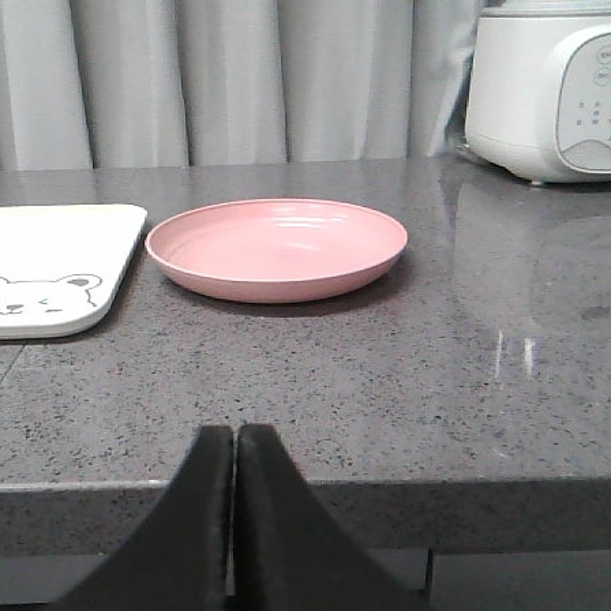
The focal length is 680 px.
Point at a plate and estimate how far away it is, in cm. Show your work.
Pixel: (272, 251)
Endpoints: (152, 256), (405, 244)
Apparent size = sqrt((405 - 152)**2 + (256 - 244)**2) = 253 px
Physical size ~ 18.8 cm
Distance from the camera = focal length * physical size / apparent size = 680 * 18.8 / 253 = 50.5 cm
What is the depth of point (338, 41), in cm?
84.4
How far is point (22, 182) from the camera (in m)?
0.833
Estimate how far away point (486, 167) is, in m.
0.816
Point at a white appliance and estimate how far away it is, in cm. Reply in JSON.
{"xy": [572, 78], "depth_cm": 63.9}
